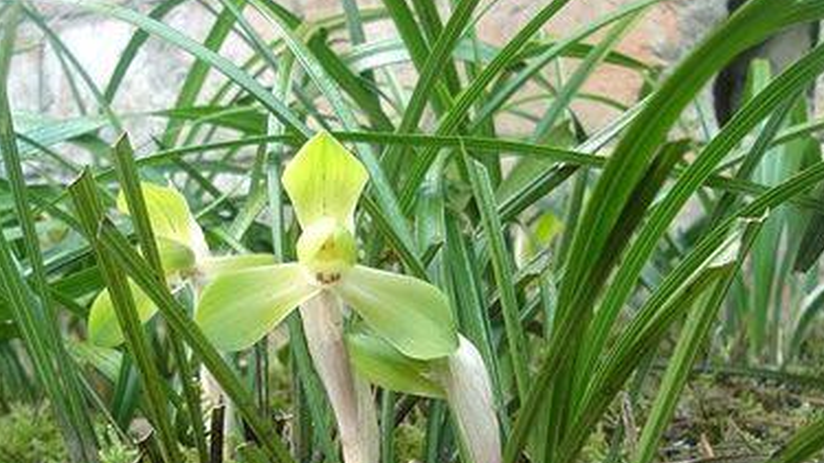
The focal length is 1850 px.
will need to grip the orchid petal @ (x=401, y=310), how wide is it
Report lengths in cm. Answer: roughly 1.4 cm
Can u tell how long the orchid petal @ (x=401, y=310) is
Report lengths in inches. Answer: roughly 1.1 in
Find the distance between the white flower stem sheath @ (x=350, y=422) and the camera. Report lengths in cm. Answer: roughly 40.2 cm
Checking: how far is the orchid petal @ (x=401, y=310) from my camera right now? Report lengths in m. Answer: roughly 0.385 m
